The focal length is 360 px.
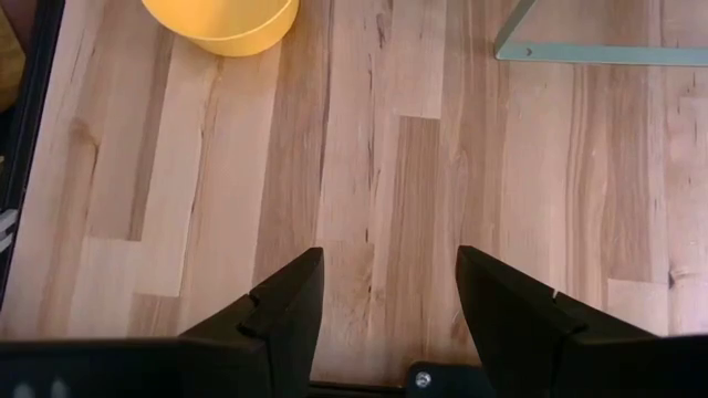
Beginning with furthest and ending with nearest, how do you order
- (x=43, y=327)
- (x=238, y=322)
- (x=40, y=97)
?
(x=40, y=97) > (x=43, y=327) > (x=238, y=322)

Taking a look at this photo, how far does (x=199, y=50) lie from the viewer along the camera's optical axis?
0.289 metres

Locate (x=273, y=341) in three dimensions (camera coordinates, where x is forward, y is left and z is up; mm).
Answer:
(62, 15, -25)

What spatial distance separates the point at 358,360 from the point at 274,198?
0.442 feet

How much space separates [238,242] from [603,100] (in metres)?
0.308

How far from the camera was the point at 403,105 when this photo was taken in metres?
0.284

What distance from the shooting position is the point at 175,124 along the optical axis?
0.922ft

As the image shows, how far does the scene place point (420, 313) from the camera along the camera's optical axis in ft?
0.862

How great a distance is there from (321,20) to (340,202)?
15.2 centimetres

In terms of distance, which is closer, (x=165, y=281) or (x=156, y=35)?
(x=165, y=281)

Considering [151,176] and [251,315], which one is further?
[151,176]

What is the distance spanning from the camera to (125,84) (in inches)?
11.23

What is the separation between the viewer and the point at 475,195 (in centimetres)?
27.4

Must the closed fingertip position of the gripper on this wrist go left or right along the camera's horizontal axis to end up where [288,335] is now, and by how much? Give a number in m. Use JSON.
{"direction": "left", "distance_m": 0.025}

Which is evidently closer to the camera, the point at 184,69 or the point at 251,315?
the point at 251,315

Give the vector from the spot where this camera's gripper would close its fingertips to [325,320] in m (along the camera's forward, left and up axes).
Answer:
(0.153, 0.035, -0.069)

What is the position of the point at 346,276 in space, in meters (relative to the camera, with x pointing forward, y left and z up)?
(0.266, 0.010, -0.057)

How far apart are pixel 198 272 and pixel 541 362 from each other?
0.254m

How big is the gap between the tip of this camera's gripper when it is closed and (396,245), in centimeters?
16.2

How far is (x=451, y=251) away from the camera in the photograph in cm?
26.9

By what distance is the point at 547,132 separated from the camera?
0.281 meters

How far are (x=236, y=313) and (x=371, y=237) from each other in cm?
20.6

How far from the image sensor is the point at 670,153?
279 millimetres

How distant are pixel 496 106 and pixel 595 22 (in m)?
0.114

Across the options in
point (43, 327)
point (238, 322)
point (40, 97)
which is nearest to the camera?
point (238, 322)

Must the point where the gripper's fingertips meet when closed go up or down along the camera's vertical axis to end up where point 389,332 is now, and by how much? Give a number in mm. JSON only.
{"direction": "down", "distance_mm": 78}

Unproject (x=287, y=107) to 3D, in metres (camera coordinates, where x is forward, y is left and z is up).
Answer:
(0.283, 0.057, 0.073)
